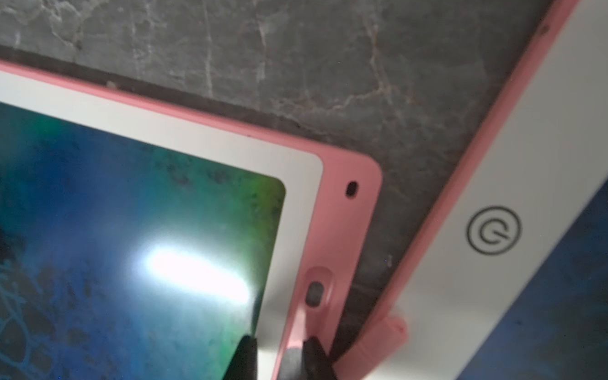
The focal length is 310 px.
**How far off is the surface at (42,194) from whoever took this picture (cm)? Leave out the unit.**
9.5

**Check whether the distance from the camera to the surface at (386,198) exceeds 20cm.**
No

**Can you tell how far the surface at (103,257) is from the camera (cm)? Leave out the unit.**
9.9

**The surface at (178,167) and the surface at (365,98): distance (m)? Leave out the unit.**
0.055

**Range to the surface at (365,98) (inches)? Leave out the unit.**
3.1

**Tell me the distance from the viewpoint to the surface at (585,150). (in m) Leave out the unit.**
0.076

